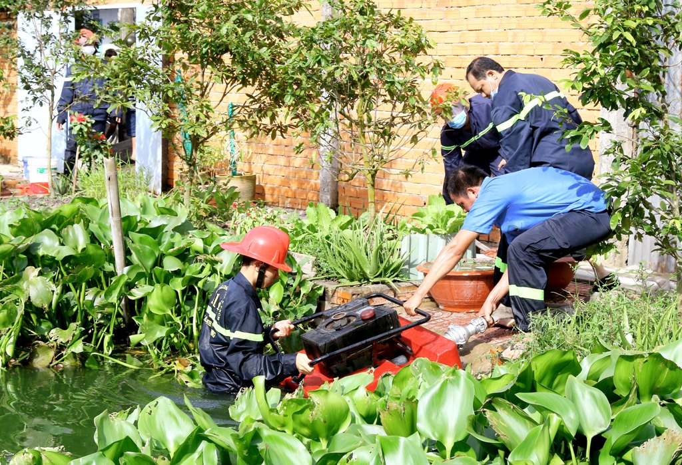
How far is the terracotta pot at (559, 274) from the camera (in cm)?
616.4
